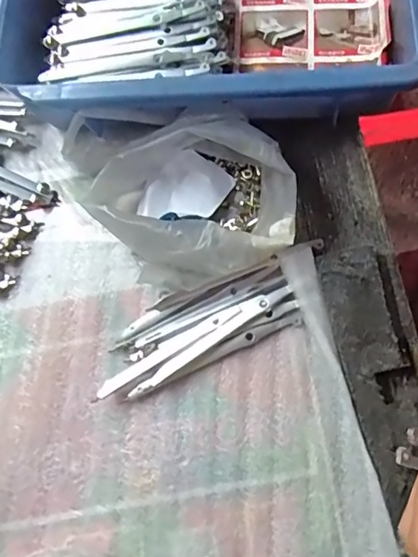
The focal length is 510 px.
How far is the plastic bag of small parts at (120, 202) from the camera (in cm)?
34.5
